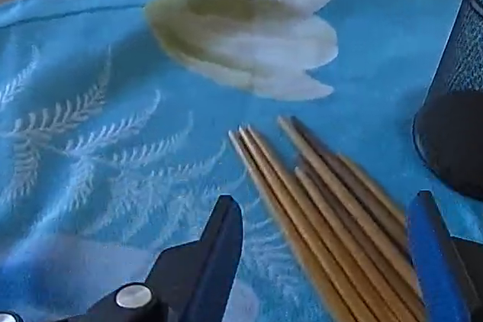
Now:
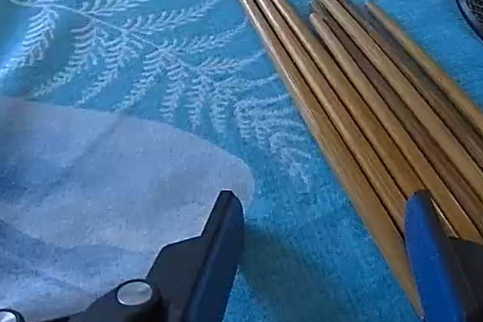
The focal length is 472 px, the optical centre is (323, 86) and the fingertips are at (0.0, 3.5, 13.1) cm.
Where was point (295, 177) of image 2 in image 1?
[288, 297]
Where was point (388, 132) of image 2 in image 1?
[358, 264]
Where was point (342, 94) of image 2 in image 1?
[322, 233]
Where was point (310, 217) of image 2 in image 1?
out of view
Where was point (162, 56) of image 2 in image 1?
[182, 204]
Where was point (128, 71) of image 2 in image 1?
[156, 216]
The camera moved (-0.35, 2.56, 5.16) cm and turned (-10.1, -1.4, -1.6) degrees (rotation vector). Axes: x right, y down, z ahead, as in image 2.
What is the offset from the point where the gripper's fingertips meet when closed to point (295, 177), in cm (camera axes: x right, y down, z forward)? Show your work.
In image 1: (288, 297)
Lens distortion: too large to triangulate
Depth ≈ 13.8 cm
Right of the camera = (x - centre x) * depth / focal length = (295 - 323) * 13.8 / 472 = -0.8 cm
Down from the camera = (y - centre y) * depth / focal length = (177 - 86) * 13.8 / 472 = 2.7 cm
From the fingertips = (right, down, depth) - fingertips = (-0.8, 2.7, 13.8) - (0.0, 3.5, 13.1) = (-0.8, -0.8, 0.7) cm
Is that point where the fingertips would close? maybe
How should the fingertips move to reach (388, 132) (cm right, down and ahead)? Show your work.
In image 1: (358, 264)
Lens distortion: too large to triangulate
Depth ≈ 15.1 cm
Right of the camera = (x - centre x) * depth / focal length = (388 - 323) * 15.1 / 472 = 2.1 cm
Down from the camera = (y - centre y) * depth / focal length = (132 - 86) * 15.1 / 472 = 1.5 cm
From the fingertips = (right, down, depth) - fingertips = (2.1, 1.5, 15.1) - (0.0, 3.5, 13.1) = (2.1, -2.0, 2.0) cm
Is that point where the fingertips would close? no
